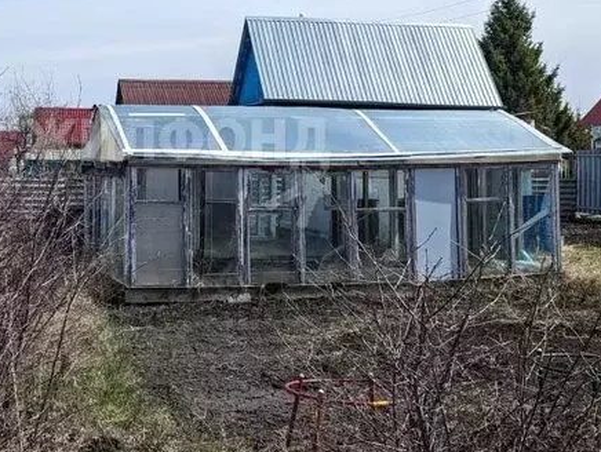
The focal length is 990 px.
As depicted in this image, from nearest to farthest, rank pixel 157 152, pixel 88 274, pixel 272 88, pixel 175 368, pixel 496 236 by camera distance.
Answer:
pixel 88 274
pixel 175 368
pixel 157 152
pixel 496 236
pixel 272 88

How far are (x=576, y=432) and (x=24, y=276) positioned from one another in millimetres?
2807

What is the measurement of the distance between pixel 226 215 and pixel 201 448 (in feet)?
27.5

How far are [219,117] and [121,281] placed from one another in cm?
289

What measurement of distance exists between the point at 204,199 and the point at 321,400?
354 inches

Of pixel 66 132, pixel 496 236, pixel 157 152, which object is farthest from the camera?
pixel 496 236

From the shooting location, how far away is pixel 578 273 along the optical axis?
51.5 ft

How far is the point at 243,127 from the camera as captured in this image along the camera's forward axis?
46.6 feet

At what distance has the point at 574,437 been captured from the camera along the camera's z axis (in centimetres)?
332

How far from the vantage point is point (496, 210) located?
50.1 feet

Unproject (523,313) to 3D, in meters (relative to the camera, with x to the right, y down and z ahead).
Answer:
(2.35, 0.92, 11.07)

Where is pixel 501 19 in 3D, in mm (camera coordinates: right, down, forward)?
(6921, -7217, 35417)

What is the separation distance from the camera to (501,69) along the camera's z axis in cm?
3506

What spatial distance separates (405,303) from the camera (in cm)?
345

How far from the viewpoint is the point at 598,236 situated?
73.9 feet

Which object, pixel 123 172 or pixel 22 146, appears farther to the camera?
pixel 123 172

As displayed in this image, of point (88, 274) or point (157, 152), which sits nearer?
point (88, 274)

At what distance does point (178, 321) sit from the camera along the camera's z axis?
11.6 meters

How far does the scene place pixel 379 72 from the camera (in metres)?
20.0

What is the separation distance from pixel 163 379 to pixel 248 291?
219 inches

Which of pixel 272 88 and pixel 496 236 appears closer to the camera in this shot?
pixel 496 236

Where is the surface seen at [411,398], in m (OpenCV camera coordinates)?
(0.33, 0.53, 3.17)

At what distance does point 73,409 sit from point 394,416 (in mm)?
3233
